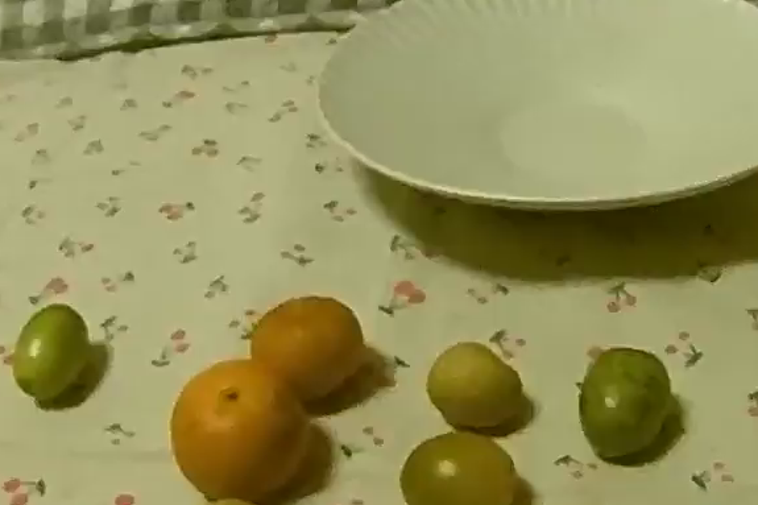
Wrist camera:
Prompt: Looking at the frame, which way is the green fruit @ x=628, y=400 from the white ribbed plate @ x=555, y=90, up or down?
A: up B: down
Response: B

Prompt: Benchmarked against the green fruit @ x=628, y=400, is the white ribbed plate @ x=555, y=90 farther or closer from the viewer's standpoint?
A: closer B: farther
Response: B

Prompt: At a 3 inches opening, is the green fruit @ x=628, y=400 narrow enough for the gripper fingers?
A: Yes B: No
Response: A

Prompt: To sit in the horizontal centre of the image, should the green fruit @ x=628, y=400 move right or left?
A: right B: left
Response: B

